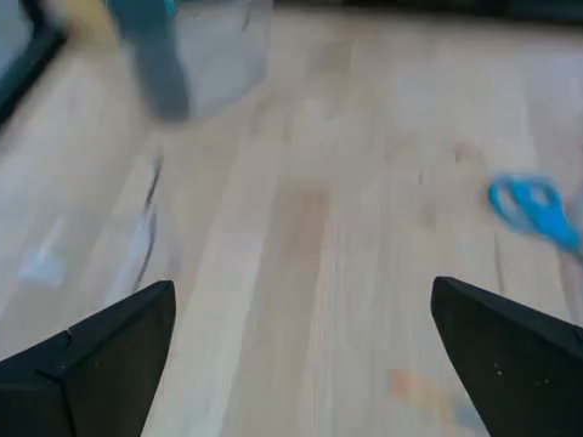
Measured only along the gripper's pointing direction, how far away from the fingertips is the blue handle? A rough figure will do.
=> 21 cm
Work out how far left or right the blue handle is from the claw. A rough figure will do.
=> 22 cm to the right
